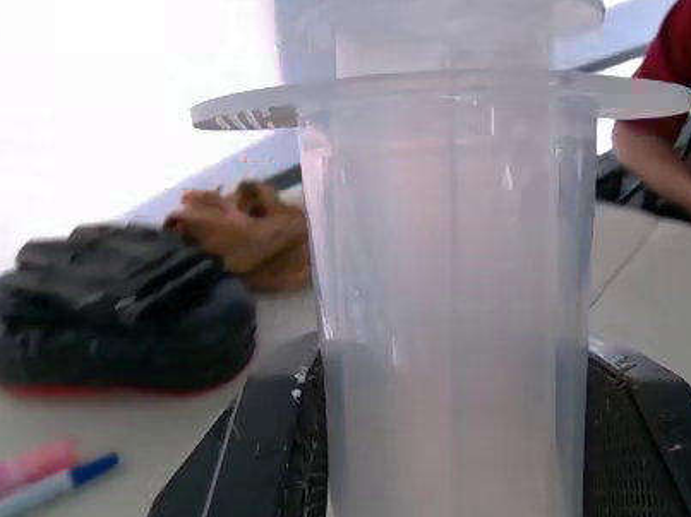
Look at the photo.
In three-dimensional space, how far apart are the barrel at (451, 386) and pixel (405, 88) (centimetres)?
about 4 centimetres

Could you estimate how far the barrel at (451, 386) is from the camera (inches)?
about 3 inches

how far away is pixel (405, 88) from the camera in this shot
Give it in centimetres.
about 8 centimetres

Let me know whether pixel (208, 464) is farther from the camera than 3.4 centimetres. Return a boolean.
true

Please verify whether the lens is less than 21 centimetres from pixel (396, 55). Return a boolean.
true

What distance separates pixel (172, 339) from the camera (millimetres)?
about 496 millimetres

